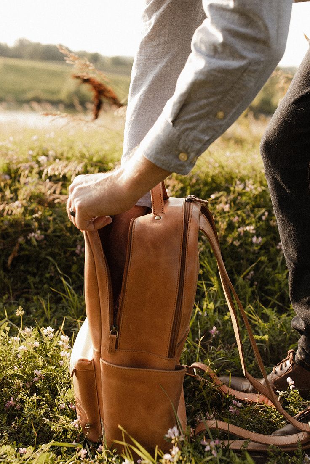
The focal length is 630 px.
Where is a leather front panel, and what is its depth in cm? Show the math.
Location: (152, 281)
Edges: (141, 349), (166, 201)
Span in pixels = sqrt((166 - 141)^2 + (349 - 201)^2) = 150 px
Real span: about 28.4 cm
Distance from the camera = focal length * real span / span in pixels = 630 * 28.4 / 150 = 119.3 cm
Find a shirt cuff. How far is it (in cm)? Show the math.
Location: (170, 147)
Edges: (146, 134), (196, 161)
Span in pixels = sqrt((196 - 146)^2 + (161 - 134)^2) = 57 px
Real span: about 9.3 cm
Distance from the camera = focal length * real span / span in pixels = 630 * 9.3 / 57 = 102.8 cm
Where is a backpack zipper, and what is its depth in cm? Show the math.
Location: (182, 275)
Edges: (172, 356), (191, 195)
Span in pixels = sqrt((191 - 172)^2 + (356 - 195)^2) = 162 px
Real span: about 30.6 cm
Distance from the camera = focal length * real span / span in pixels = 630 * 30.6 / 162 = 119.0 cm
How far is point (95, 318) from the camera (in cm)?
122.1
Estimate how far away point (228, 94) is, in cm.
101.4
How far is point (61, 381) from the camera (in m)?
1.42
